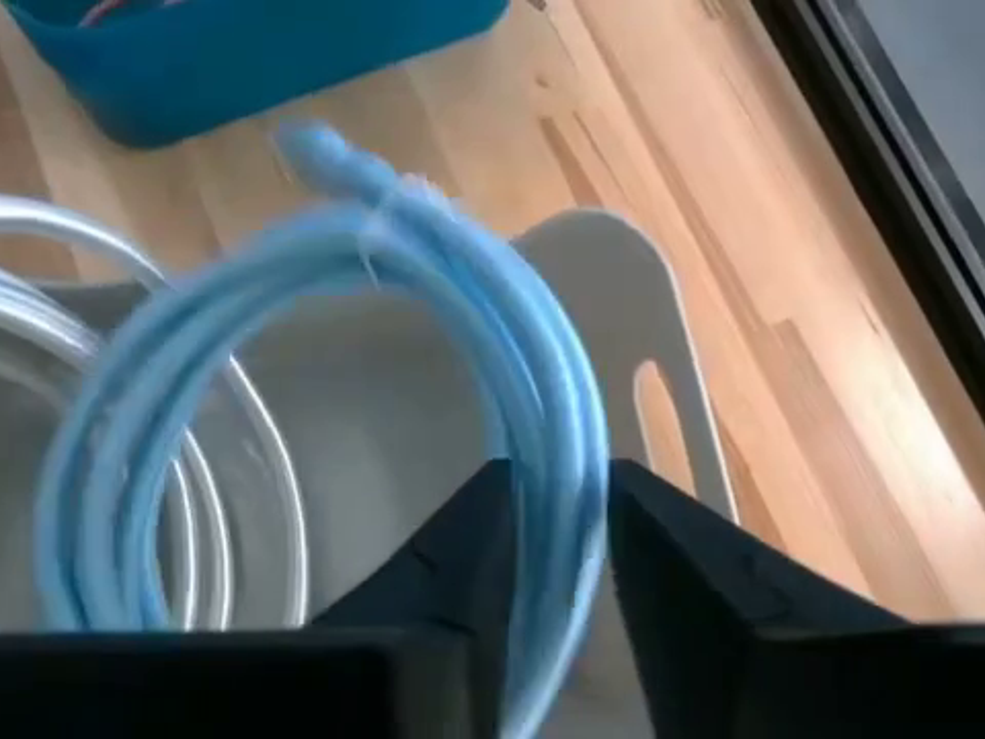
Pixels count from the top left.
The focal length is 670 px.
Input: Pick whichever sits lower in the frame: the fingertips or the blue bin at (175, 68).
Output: In the frame, the fingertips appear lower than the blue bin at (175, 68).
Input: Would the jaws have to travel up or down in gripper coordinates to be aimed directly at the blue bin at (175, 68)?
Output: You'd move up.
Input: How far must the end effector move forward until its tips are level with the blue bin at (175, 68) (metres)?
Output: It's 0.120 m.
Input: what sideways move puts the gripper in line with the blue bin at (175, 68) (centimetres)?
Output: From here, 10.9 cm to the left.
